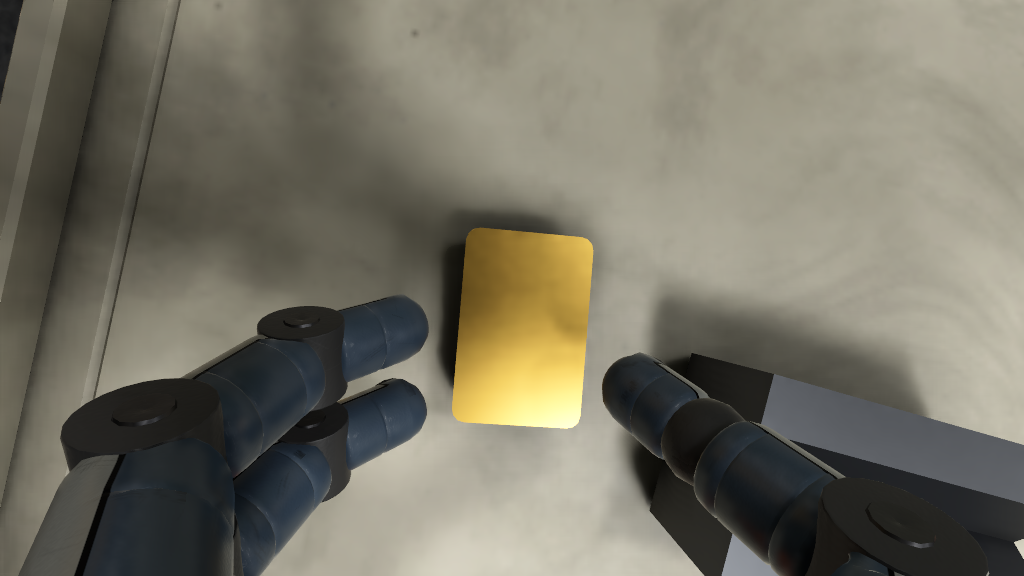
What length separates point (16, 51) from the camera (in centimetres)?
14.8

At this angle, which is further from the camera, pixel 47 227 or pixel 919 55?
pixel 919 55

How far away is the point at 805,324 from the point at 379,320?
163mm

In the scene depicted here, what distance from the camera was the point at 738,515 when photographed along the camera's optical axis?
0.086 metres

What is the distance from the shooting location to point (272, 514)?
0.087 m

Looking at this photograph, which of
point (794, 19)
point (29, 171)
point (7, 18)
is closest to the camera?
point (29, 171)

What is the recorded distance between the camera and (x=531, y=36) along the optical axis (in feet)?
0.597

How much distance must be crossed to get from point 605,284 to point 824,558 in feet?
0.385

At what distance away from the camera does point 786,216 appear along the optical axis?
0.190 metres

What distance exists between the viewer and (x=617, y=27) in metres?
0.185

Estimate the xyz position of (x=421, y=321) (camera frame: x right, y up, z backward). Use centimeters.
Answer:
(-2.1, -0.8, -11.4)

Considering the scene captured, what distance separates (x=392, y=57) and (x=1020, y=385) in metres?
0.273

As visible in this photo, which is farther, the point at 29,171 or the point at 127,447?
the point at 29,171

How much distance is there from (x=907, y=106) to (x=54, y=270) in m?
0.315

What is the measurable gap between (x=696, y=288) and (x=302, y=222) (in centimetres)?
14.4

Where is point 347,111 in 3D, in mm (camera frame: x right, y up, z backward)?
(-58, 62, -176)

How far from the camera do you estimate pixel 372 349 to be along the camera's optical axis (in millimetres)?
104

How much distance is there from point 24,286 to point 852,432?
249mm

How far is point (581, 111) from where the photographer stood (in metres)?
0.183

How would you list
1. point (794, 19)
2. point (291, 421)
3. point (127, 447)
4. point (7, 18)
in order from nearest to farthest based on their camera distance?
point (127, 447) → point (291, 421) → point (794, 19) → point (7, 18)

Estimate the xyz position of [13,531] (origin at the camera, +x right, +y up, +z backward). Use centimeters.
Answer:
(-16.4, -8.0, -16.4)

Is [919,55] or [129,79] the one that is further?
[919,55]

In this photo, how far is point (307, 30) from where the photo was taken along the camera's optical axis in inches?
6.88
